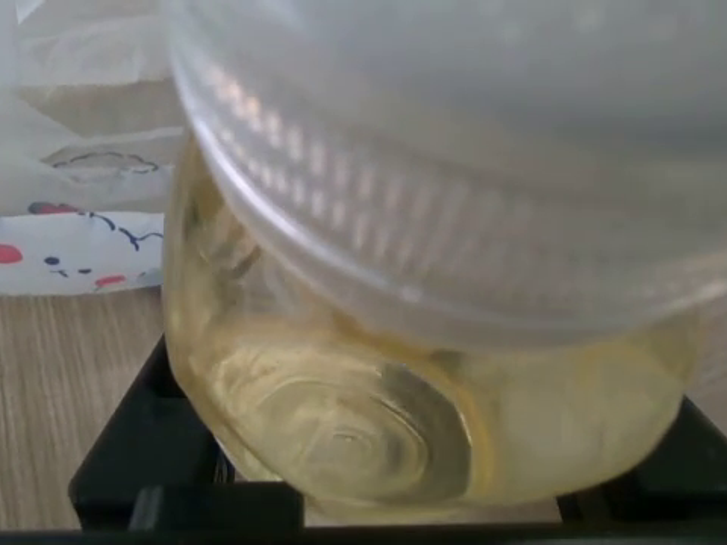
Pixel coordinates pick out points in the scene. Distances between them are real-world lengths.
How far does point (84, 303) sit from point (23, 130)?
0.128 metres

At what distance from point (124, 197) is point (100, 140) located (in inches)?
2.08

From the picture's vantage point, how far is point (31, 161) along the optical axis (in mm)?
287

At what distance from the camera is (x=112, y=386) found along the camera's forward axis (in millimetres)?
239

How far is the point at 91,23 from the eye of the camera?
30.8 cm

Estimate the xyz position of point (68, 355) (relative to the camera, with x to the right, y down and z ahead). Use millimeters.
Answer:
(-148, 42, 239)

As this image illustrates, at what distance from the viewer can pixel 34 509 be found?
0.199m

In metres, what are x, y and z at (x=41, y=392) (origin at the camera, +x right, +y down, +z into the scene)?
(-0.153, 0.057, 0.225)

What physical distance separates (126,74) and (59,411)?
0.245 meters

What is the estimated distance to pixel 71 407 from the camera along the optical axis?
0.226 metres

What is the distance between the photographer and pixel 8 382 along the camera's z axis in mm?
221

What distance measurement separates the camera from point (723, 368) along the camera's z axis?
1.137 ft

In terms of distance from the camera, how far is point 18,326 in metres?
0.237

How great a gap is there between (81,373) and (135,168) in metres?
0.146

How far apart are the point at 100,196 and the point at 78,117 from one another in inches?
2.75

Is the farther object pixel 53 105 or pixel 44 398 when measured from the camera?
pixel 53 105

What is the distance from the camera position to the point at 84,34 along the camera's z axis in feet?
1.014

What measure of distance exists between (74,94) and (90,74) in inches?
0.68

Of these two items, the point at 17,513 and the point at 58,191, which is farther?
the point at 58,191

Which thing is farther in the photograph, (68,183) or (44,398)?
(68,183)

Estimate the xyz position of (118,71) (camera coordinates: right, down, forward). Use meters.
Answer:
(-0.176, -0.144, 0.342)
